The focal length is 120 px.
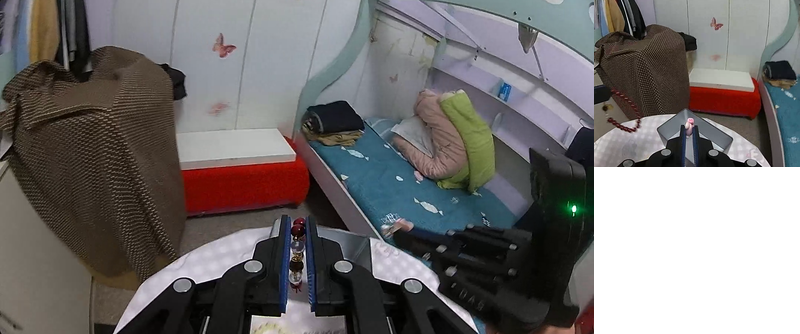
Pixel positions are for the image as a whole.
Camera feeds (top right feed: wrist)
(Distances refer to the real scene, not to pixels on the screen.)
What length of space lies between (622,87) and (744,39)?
3.769ft

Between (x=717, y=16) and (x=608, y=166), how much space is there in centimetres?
128.4

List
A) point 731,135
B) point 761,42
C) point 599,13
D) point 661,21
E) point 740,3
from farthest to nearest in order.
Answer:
point 661,21, point 761,42, point 740,3, point 599,13, point 731,135

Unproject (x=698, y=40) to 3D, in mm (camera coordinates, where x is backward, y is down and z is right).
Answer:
(-1218, -448, 15)

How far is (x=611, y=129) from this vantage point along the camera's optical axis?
789 millimetres

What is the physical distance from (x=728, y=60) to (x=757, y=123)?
2.427 feet

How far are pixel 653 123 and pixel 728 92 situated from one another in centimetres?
82.6

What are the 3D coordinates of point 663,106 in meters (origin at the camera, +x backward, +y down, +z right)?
(-0.698, 0.137, -0.196)

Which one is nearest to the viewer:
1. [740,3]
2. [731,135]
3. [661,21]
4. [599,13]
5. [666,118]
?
[731,135]

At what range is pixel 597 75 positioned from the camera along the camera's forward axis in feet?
2.175

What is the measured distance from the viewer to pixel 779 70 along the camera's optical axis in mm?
934

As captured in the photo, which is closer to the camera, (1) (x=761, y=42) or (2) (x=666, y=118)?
(2) (x=666, y=118)

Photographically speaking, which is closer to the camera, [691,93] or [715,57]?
[691,93]

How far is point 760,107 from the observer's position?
106.5 centimetres

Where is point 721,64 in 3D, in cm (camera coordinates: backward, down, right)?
(-130.9, -21.4, 26.3)

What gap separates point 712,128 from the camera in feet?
0.807

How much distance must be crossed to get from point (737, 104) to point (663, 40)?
839 mm

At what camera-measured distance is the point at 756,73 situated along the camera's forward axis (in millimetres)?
1258

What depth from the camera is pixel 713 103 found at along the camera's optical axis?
114.9cm

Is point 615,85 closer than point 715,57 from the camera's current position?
Yes

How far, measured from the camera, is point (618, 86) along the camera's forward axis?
0.735 metres

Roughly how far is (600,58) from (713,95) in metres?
0.976

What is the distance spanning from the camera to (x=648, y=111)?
0.691 meters
